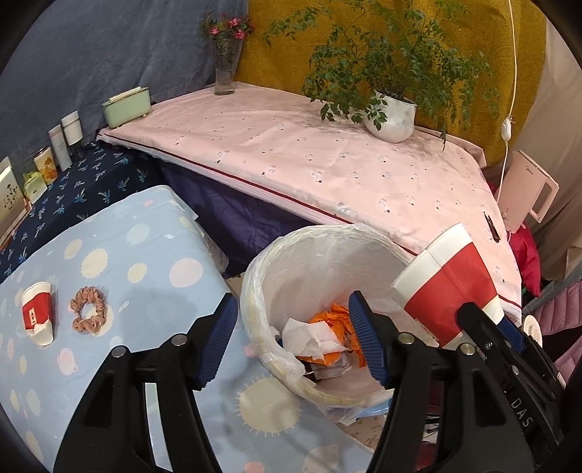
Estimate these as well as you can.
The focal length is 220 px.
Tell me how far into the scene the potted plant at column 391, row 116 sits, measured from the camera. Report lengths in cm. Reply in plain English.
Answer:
Relative to the camera, the potted plant at column 391, row 116 sits at a depth of 50.6 cm.
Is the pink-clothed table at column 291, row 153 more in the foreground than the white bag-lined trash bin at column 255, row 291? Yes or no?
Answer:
No.
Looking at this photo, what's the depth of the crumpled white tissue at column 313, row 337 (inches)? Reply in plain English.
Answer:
Looking through the camera, the crumpled white tissue at column 313, row 337 is about 14.6 in away.
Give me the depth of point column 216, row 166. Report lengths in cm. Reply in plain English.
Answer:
Point column 216, row 166 has a depth from the camera of 39.4 cm.
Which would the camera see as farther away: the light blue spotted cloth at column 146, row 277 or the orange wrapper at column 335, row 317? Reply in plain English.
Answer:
Between the orange wrapper at column 335, row 317 and the light blue spotted cloth at column 146, row 277, the one that lies farther from the camera is the orange wrapper.
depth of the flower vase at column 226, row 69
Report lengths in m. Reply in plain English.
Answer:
Seen from the camera, the flower vase at column 226, row 69 lies at a depth of 0.780 m.
